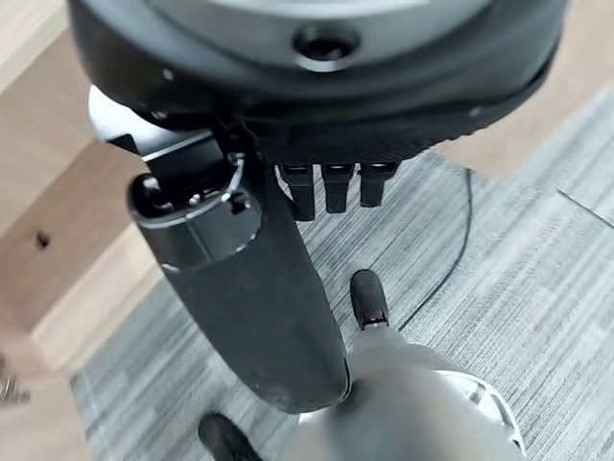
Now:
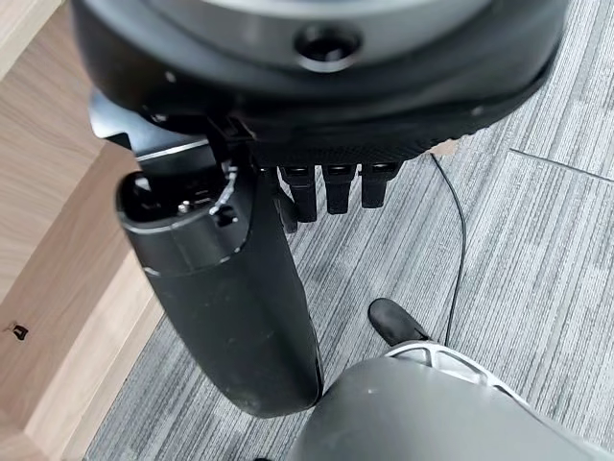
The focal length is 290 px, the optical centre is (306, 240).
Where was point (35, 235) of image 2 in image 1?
[73, 152]
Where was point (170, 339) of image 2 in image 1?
hidden
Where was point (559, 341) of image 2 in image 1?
[542, 384]
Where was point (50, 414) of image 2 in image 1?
[58, 327]
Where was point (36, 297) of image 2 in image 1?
[64, 213]
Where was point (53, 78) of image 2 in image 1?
out of view
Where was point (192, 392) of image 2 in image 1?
[191, 338]
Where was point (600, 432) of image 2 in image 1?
out of view
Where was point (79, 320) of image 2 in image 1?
[102, 246]
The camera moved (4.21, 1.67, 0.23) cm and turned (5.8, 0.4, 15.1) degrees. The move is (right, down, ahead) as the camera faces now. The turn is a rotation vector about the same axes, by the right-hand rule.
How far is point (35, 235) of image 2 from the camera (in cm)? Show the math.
Same point in image 1: (73, 152)
Lens distortion: small
Without the rotation = (73, 152) rotated by (-5.8, -0.4, -15.1) degrees = (62, 245)
Shift in x = 62 − 35 = 27 px
Pixels from centre = 62 − 306 = -244 px
Depth = (focal length × move right − pixels from centre × move ahead) ÷ shift = (290 × 4.21 − (-244) × 0.23) ÷ 27 = (1220.9 − (-56.12)) ÷ 27 = 1277.02 ÷ 27 = 47.3 cm
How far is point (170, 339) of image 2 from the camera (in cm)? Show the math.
Same point in image 1: hidden, so can't triangulate
Depth ≈ 46.7 cm
